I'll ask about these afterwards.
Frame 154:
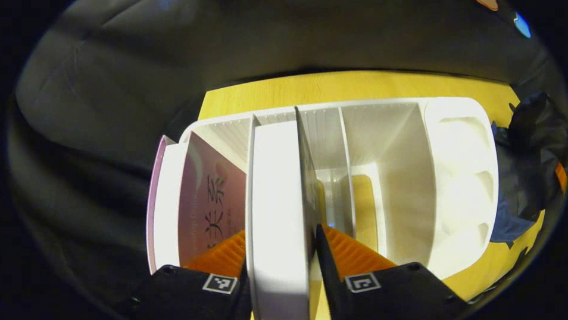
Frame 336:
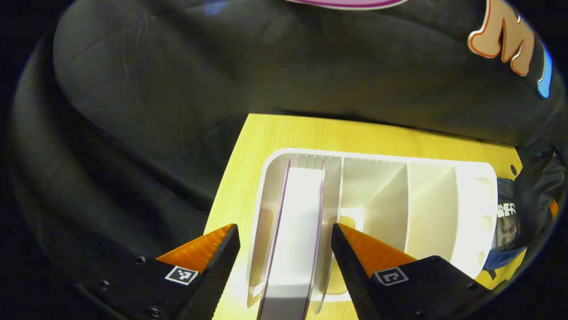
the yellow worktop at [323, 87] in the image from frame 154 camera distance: 371 mm
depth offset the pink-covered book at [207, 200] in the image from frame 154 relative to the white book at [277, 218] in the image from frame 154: 32 mm
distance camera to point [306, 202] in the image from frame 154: 110 mm
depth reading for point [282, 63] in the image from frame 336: 289 mm
